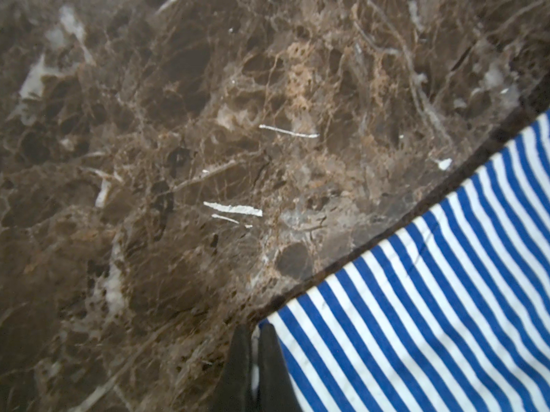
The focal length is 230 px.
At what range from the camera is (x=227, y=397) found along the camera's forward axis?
60 millimetres

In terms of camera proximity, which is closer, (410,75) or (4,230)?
(4,230)

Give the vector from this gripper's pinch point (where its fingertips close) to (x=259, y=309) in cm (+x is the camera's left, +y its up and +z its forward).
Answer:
(-0.2, 0.8, 0.5)

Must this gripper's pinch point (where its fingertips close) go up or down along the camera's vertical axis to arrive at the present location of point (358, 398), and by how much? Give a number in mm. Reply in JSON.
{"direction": "down", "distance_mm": 27}

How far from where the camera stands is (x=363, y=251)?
110 millimetres

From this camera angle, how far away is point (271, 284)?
4.00 inches

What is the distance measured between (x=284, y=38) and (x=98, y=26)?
8.4 cm

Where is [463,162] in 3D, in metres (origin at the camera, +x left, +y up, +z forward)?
(-0.091, 0.020, 0.122)

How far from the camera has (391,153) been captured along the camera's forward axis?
0.379 ft

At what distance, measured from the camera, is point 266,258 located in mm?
102

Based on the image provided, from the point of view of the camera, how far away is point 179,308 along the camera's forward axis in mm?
94

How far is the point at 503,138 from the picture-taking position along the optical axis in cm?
12.6

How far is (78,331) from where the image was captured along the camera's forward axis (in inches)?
3.43

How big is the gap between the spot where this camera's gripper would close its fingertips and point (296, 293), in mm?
24

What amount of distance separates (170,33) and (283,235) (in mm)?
100

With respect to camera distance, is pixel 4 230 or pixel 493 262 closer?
pixel 4 230

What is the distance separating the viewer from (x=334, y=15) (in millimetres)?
116

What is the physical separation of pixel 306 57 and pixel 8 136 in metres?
0.135

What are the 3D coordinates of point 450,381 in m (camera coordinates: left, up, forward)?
(-0.077, -0.072, 0.109)

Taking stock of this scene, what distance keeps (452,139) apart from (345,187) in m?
0.060

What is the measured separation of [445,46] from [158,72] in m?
0.141

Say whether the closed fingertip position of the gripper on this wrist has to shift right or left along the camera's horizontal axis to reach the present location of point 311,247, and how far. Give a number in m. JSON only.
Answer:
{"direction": "right", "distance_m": 0.025}

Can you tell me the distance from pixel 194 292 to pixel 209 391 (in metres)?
0.039

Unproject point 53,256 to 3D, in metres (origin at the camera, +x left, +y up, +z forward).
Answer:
(0.092, -0.020, 0.087)
